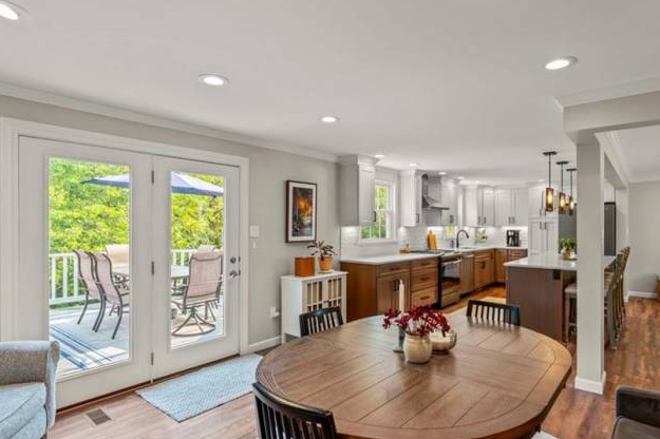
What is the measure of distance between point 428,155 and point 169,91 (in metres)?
3.35

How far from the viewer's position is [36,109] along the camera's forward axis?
2908 millimetres

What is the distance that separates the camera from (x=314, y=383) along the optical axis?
1.58 m

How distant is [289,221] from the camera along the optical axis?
4590 mm

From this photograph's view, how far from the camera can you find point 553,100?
2.81 m

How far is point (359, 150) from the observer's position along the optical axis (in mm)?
4833

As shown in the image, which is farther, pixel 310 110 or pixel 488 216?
pixel 488 216

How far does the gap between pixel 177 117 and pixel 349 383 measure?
2822mm

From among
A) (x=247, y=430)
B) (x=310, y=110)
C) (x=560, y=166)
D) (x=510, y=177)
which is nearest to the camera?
(x=247, y=430)

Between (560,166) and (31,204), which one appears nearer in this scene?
(31,204)

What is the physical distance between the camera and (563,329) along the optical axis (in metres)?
4.19

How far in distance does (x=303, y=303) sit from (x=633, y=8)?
144 inches

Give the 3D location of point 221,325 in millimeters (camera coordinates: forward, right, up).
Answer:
(3991, -1091, -1084)

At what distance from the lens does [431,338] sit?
1.91m

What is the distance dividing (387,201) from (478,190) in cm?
339

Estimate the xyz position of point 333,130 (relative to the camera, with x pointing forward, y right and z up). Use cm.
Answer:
(386, 4, 88)

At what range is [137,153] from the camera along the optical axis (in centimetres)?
341

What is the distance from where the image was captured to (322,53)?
2.14 meters

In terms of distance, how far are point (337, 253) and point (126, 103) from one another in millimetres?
3011

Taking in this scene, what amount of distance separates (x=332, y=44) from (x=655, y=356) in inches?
179

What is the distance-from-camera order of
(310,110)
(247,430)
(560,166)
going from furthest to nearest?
1. (560,166)
2. (310,110)
3. (247,430)

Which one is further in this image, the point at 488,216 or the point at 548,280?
the point at 488,216

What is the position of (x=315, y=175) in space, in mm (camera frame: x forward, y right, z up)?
(4988, -172, 553)
